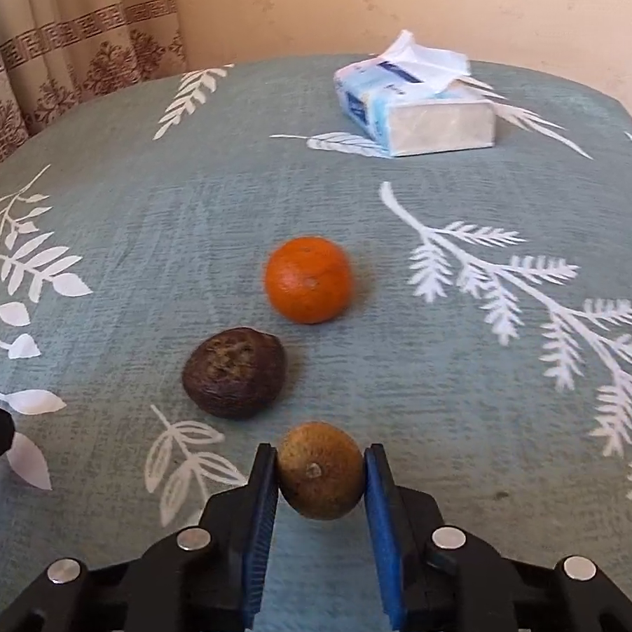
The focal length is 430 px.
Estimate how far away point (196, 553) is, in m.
0.07
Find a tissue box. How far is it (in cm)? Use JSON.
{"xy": [412, 110], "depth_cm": 26.5}
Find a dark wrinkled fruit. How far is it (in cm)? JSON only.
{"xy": [234, 371], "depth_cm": 15.6}
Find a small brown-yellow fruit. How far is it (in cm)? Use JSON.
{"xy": [319, 479], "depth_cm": 10.9}
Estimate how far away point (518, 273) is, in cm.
20.3
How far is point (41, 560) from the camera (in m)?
0.13
